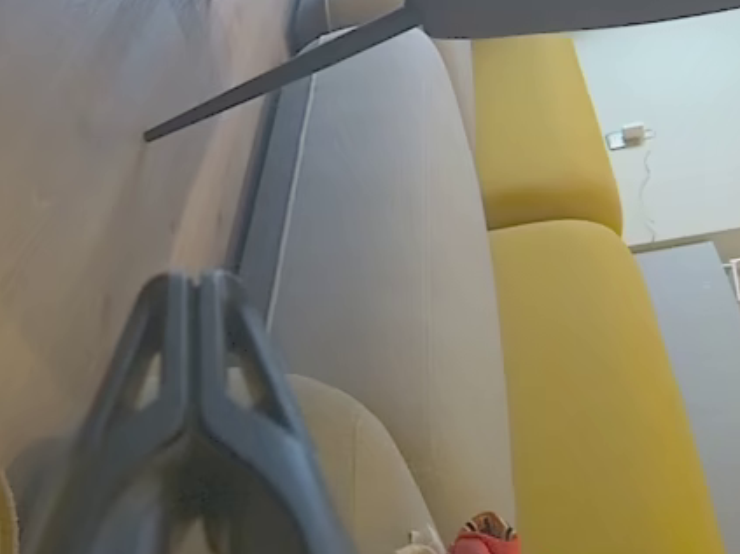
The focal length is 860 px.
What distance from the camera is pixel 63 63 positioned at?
3.097 feet

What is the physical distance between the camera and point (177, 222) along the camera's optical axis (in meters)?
1.17

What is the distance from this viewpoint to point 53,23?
0.93 meters

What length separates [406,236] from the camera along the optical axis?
4.030 feet

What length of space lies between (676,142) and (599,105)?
0.33 metres

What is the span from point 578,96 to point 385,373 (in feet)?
5.41

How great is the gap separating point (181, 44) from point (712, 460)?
4.355 ft

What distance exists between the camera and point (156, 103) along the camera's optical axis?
3.842 ft

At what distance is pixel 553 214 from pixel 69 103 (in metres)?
1.47

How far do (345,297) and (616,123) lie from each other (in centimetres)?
197.4

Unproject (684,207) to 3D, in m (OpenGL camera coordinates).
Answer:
(0.848, 0.200, -2.518)

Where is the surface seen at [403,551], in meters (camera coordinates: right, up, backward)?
(0.020, -0.204, -0.670)

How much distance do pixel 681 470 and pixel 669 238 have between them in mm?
998

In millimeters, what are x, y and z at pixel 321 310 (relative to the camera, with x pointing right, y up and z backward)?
(-69, -43, -1135)

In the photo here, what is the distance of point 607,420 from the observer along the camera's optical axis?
1.64 meters

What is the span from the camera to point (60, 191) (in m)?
0.89

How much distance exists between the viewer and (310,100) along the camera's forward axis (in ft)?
5.12

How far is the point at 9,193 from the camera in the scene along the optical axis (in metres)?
0.80
